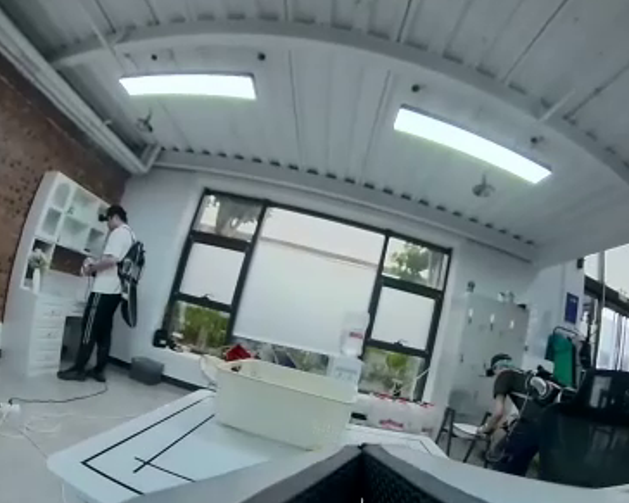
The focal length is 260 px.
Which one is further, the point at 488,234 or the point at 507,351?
the point at 488,234

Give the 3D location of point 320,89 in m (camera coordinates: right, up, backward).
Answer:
(0.013, 1.376, -2.153)

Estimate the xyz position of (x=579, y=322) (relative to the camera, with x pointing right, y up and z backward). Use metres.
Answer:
(4.127, -0.890, -2.745)

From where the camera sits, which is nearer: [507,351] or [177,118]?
[507,351]

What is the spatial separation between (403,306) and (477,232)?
1.435 m

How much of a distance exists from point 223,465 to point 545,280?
14.538 feet

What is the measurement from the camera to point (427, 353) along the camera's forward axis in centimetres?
305.5

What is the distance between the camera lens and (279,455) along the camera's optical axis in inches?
18.82

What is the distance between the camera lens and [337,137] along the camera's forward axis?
267.0 centimetres

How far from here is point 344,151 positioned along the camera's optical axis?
9.315ft

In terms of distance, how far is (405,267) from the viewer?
3.426m

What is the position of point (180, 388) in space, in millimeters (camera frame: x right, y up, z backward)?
(-1701, -1566, -2820)

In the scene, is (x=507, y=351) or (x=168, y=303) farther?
(x=168, y=303)

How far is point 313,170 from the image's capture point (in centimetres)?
336.6

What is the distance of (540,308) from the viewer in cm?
258.4

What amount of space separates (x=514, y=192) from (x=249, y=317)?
3.450 metres

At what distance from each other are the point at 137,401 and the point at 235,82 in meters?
2.872

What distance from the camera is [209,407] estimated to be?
671mm

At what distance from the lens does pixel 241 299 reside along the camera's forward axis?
339.0cm

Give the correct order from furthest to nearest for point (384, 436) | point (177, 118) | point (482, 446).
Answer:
1. point (177, 118)
2. point (482, 446)
3. point (384, 436)

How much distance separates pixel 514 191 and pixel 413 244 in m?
1.499

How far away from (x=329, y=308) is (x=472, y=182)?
2.263 m

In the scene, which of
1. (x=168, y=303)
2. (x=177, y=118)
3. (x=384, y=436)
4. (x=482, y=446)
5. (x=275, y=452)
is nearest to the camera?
(x=275, y=452)
